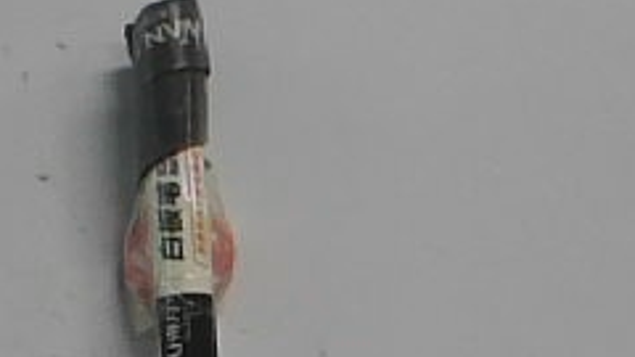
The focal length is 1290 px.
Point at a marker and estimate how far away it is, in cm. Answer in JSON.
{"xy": [181, 247], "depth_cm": 32.8}
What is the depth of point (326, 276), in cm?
35.4
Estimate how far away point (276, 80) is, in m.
0.366
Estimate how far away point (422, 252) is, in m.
0.356
